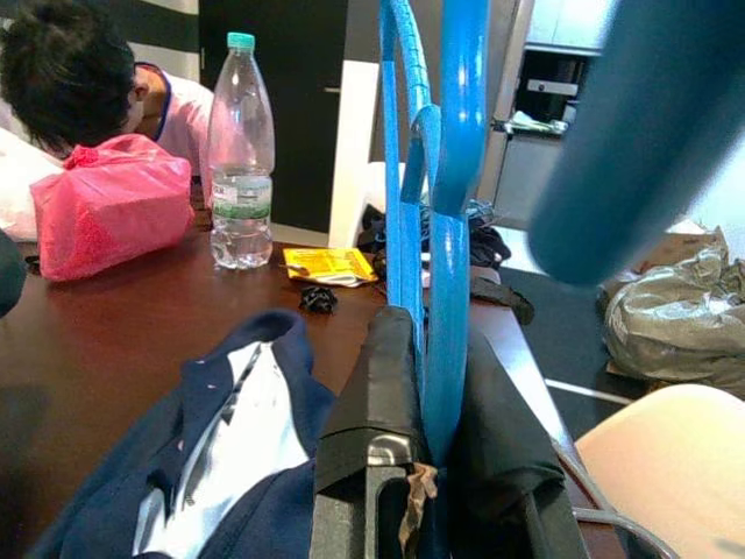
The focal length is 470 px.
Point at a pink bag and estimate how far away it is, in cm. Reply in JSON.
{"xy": [118, 206], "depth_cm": 51.2}
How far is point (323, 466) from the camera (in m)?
0.06
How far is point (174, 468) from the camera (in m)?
0.26
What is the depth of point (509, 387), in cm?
7.1
